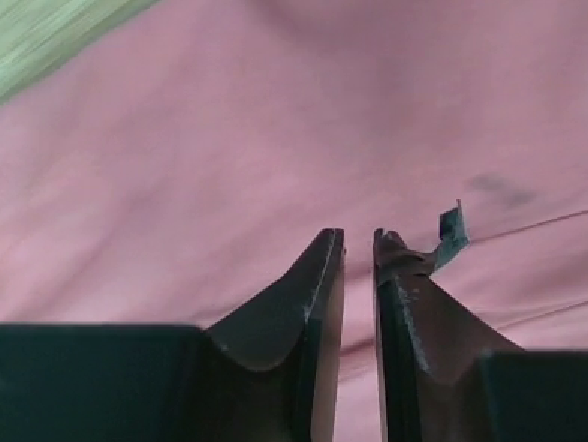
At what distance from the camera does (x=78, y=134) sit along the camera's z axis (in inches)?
8.26

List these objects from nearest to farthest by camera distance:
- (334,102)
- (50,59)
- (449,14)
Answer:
(449,14) → (334,102) → (50,59)

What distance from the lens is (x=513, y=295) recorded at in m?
0.187

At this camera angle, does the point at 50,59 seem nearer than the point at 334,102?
No

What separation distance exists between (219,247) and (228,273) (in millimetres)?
11

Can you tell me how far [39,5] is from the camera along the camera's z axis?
191 mm

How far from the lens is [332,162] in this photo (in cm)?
18.5

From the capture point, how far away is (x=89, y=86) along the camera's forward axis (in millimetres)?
199

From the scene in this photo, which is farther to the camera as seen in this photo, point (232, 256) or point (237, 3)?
point (232, 256)

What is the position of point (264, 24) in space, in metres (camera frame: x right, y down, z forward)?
(-0.009, -0.058, 0.171)

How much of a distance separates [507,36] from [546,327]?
97 millimetres

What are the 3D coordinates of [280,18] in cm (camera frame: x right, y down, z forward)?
(-0.4, -5.9, 16.9)

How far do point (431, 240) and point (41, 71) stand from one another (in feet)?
0.463

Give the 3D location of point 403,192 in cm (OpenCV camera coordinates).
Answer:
(3.4, -0.9, 18.2)

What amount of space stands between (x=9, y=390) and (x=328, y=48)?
14.8 centimetres

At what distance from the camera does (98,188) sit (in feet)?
0.715

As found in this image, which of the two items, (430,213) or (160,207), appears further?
(160,207)

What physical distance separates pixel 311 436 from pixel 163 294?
6.11 inches

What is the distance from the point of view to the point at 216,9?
0.173 metres

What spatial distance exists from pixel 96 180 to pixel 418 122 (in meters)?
0.117

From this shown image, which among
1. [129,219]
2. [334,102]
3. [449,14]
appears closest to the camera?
[449,14]

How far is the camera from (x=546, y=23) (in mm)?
146

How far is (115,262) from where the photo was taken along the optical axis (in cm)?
23.2
